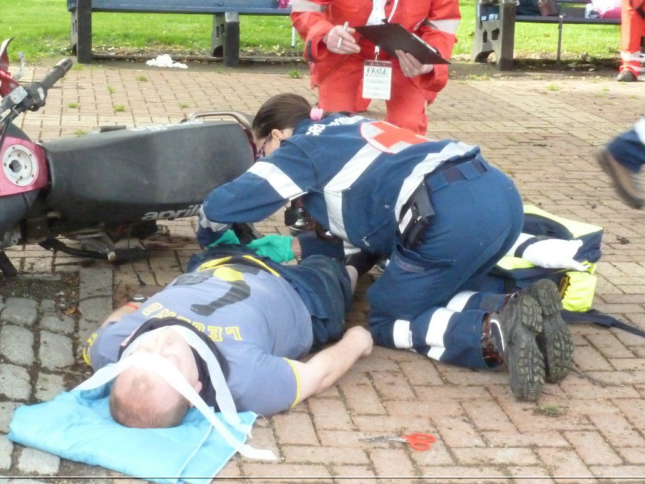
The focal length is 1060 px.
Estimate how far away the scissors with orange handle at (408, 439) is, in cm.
356.6
